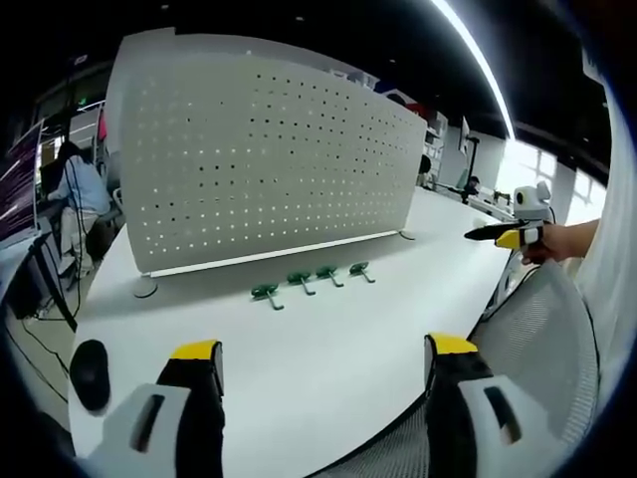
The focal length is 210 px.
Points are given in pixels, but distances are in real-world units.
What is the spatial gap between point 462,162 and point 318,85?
5.179 m

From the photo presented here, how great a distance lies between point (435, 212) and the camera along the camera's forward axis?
41.07 inches

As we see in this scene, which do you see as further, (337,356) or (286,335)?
(286,335)

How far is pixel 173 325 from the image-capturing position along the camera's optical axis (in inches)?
8.66

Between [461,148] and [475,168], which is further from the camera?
[475,168]

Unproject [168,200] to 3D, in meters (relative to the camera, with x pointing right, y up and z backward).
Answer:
(-0.238, 0.067, -0.259)

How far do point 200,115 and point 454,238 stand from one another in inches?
33.71

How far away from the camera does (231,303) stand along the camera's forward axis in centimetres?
28.6

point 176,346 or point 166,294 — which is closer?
point 176,346

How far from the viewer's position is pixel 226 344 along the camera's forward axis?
0.219 metres

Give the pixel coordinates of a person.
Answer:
(75, 194)

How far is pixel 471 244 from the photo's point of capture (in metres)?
0.674

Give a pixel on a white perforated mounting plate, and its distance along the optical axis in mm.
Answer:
(269, 159), 327 mm

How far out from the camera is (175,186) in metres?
0.257

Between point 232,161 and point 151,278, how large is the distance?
251mm

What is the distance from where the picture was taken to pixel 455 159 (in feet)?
13.214

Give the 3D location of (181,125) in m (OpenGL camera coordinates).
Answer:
(-0.204, 0.172, -0.220)

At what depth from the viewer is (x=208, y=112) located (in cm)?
23.3

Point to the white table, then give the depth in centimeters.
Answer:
(328,349), 24.1 centimeters

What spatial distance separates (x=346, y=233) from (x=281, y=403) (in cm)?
40.8
